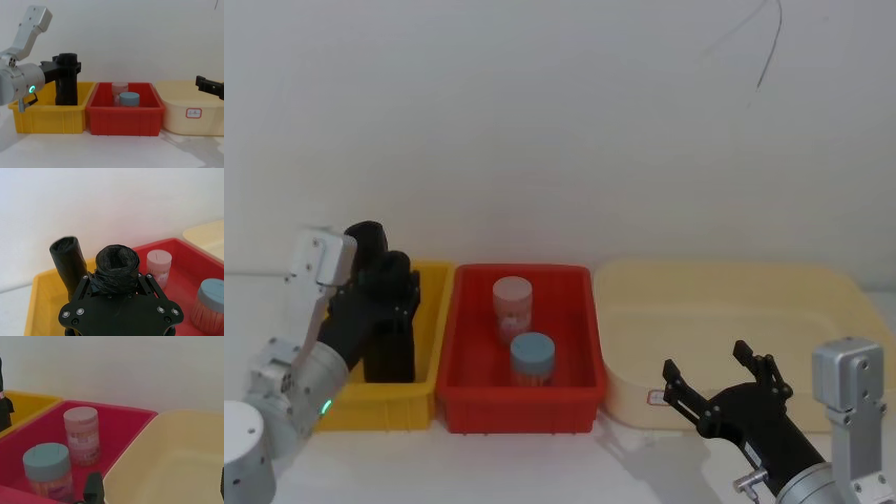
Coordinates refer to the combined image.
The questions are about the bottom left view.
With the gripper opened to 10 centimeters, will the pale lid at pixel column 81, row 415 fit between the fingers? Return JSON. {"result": true}
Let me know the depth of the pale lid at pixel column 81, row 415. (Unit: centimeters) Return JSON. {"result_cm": 40.9}
